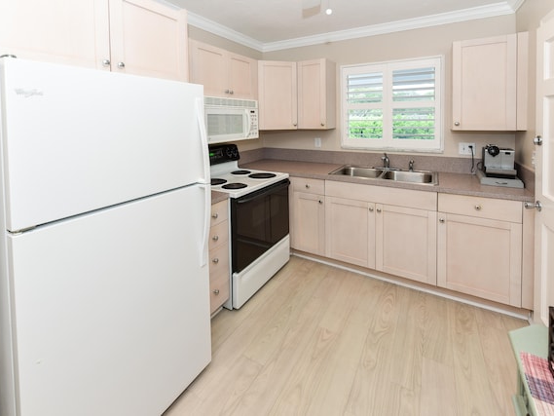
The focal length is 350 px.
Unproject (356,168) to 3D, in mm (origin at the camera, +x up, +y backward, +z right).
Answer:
(404, -3616, 805)

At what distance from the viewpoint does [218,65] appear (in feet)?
9.24

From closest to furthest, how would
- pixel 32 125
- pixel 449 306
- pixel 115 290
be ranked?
1. pixel 32 125
2. pixel 115 290
3. pixel 449 306

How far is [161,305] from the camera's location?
5.12 feet

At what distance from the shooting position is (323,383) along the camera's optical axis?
1916mm

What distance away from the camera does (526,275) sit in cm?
241

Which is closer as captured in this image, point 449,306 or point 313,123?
point 449,306

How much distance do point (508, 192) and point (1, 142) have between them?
2.73m

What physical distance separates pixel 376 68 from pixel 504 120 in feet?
4.23

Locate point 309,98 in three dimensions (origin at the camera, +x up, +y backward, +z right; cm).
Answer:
(109, -356, 32)

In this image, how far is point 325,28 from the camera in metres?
3.48

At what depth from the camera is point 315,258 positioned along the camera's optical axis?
11.5ft

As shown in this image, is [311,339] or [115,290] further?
[311,339]

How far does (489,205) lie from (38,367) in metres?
2.65

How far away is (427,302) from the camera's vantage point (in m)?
2.77

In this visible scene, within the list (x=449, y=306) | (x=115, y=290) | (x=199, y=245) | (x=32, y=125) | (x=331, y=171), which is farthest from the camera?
(x=331, y=171)

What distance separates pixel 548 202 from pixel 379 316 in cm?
126

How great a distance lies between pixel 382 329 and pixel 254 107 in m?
2.12

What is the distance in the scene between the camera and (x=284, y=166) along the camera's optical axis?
3770 millimetres

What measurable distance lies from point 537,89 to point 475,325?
1.52 m

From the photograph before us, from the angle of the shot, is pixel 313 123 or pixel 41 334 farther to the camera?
pixel 313 123

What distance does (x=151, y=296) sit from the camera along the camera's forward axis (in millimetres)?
1504

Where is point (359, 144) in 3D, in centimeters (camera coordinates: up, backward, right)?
(65, -369, 85)
